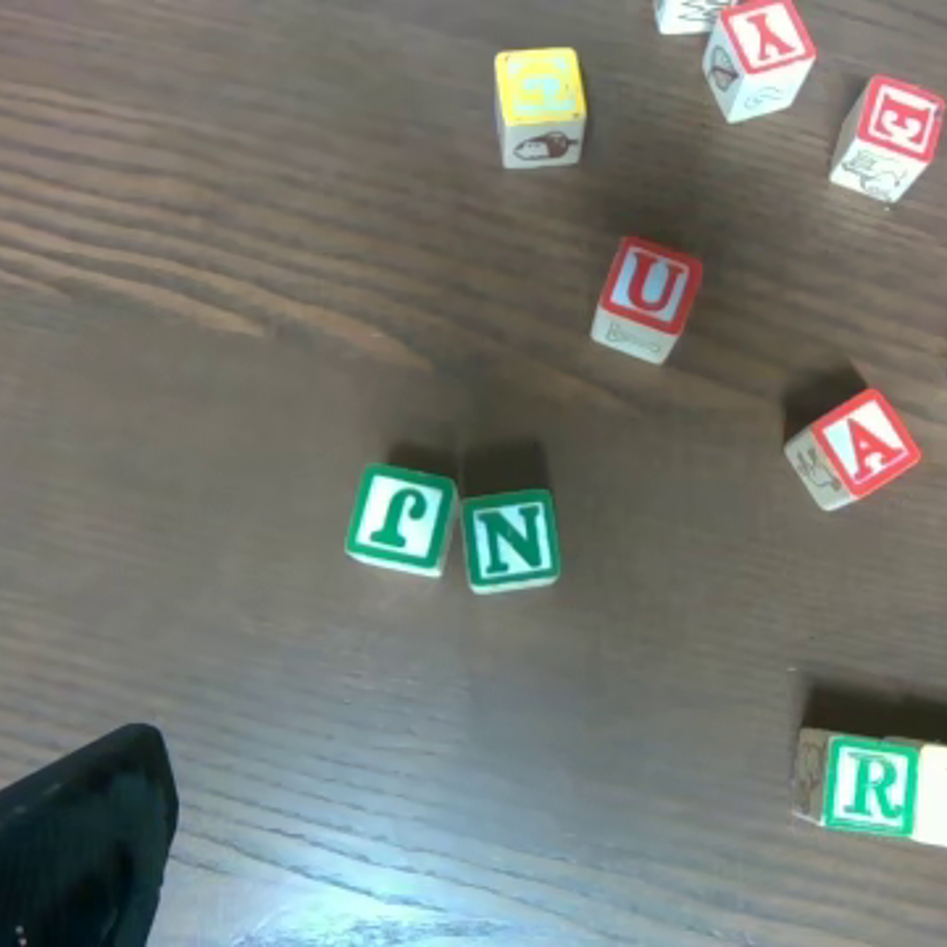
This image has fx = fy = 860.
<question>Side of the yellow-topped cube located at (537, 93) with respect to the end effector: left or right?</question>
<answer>Left.</answer>
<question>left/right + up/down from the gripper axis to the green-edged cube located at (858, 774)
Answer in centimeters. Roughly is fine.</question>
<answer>9 centimeters right, 13 centimeters down.</answer>
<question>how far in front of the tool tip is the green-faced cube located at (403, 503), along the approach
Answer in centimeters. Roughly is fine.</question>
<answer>17 centimeters.</answer>
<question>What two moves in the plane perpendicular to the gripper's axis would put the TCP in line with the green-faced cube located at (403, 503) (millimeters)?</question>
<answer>56 millimeters left, 56 millimeters down.</answer>
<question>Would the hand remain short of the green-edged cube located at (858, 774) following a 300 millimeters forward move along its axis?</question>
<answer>Nope.</answer>
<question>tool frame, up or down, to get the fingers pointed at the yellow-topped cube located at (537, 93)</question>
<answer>Up.</answer>
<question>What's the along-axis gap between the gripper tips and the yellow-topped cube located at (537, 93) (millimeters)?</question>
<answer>264 millimeters.</answer>
